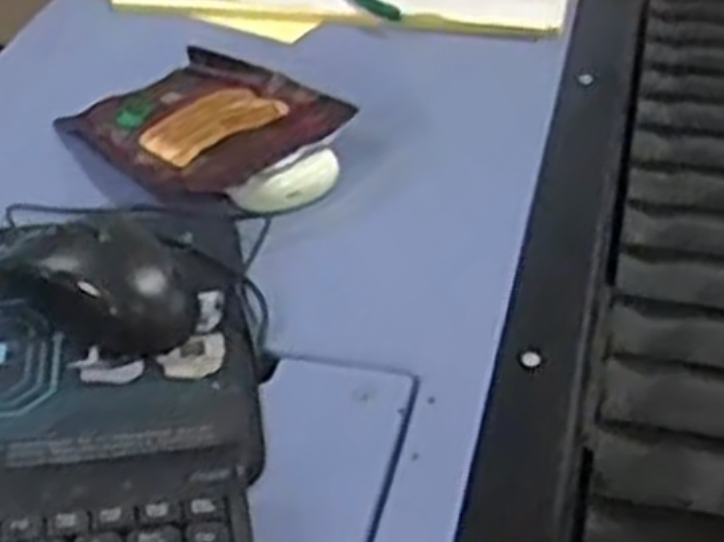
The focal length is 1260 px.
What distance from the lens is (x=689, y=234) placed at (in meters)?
0.641

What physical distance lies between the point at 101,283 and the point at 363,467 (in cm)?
14.8

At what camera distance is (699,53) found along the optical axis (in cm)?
79.5

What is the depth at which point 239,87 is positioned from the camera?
769 mm

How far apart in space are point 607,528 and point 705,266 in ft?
0.595

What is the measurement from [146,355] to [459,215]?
19.6cm

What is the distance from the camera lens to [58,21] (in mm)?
848

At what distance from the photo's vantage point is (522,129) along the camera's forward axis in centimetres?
74.2

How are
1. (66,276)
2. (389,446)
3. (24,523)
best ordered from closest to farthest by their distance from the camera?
(24,523), (389,446), (66,276)

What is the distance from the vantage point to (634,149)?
2.352 feet

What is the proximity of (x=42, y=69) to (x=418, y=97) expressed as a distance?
243mm

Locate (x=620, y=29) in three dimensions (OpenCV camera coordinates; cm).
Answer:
(16.5, -15.6, 83.5)

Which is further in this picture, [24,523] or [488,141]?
[488,141]

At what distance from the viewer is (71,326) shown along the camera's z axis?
1.863 feet

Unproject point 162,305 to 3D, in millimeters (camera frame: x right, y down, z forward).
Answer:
(-91, 16, 567)

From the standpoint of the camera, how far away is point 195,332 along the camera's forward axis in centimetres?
57.0

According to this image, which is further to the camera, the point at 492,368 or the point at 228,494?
the point at 492,368

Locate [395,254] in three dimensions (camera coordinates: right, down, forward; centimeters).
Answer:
(1.6, -0.9, 63.6)

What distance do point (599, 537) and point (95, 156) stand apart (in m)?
0.394

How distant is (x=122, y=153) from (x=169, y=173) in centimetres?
4.1

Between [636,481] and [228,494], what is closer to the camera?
[228,494]

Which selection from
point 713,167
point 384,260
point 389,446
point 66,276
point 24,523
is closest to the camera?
point 24,523

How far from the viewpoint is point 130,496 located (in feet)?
1.506
